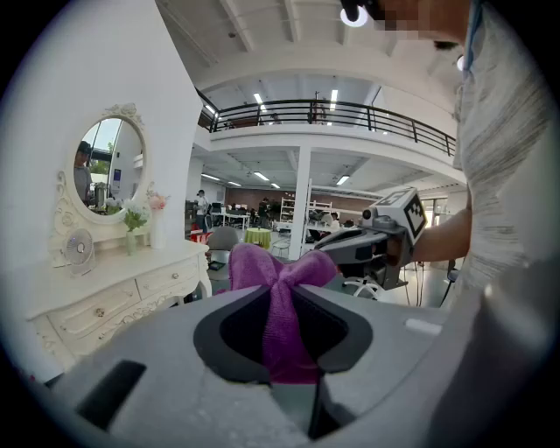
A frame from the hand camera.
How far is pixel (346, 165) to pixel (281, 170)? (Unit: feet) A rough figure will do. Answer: 7 feet
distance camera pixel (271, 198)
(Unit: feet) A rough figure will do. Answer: 16 feet
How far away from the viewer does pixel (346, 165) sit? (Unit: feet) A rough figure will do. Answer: 12 feet
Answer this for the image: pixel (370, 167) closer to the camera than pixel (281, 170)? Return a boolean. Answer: True
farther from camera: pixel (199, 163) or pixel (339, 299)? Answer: Pixel (199, 163)
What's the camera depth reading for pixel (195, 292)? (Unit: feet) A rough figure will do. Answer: 4 feet
